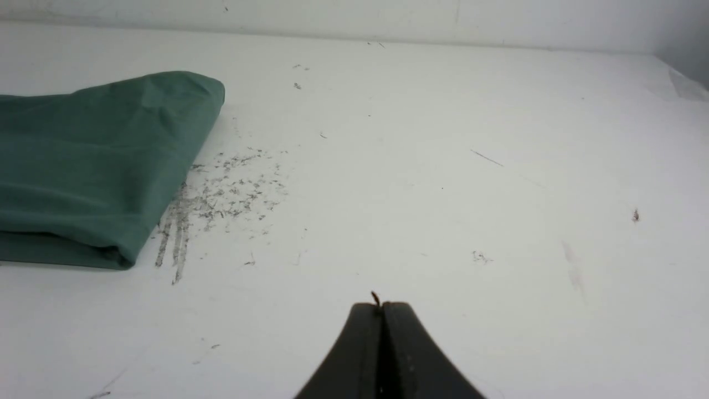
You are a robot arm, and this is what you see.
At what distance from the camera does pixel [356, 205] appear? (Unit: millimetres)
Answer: Estimated at 434 millimetres.
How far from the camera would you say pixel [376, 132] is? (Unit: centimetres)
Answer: Around 54.4 centimetres.
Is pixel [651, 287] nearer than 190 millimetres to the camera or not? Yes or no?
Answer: No
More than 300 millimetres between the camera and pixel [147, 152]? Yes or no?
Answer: Yes
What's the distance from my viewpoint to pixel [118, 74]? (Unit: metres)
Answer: 0.601 metres from the camera.
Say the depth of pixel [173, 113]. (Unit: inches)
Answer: It's about 17.7 inches away.
